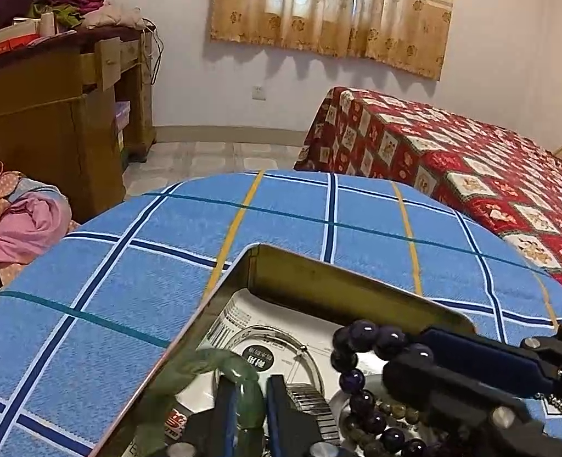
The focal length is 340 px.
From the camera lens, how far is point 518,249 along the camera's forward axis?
402 mm

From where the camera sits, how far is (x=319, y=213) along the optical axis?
31.8cm

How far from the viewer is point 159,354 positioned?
17.1 cm

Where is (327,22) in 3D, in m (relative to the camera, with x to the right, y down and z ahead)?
(0.307, -1.266, 1.761)

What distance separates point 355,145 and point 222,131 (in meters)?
1.33

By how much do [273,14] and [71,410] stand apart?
2.10 m

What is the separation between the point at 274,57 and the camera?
1.94 meters

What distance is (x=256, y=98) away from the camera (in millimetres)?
2080

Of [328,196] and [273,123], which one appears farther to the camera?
[273,123]

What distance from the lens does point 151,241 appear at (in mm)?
251

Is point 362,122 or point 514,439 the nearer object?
point 514,439

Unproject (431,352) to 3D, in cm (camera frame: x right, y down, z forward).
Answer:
(6.1, 4.6, 11.8)

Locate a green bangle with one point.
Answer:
(243, 403)

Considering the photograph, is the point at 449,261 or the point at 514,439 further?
the point at 449,261

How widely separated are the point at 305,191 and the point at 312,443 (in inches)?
11.52

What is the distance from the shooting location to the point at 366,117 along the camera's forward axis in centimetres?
95.3

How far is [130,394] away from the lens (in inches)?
5.73

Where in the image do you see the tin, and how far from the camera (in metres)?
(354, 280), 0.194 metres

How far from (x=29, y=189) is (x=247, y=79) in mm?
1509
